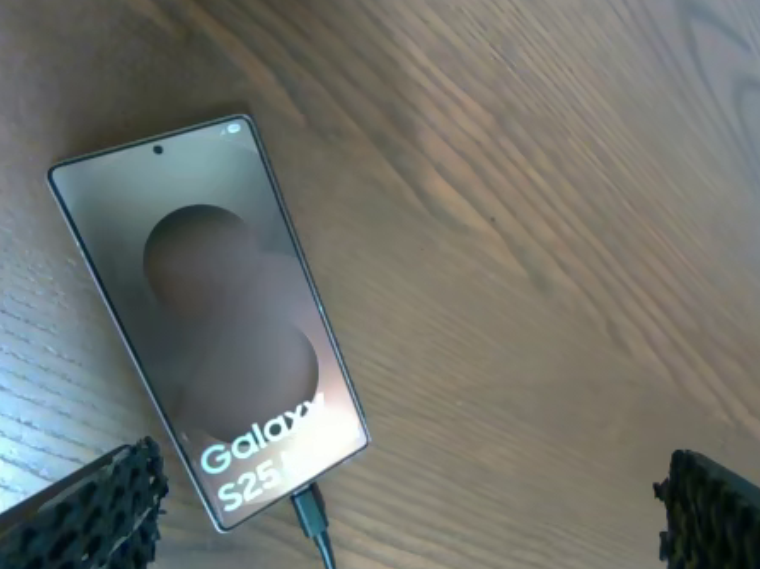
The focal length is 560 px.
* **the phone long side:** 16 centimeters
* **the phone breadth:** 8 centimeters
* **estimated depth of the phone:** 21 centimeters
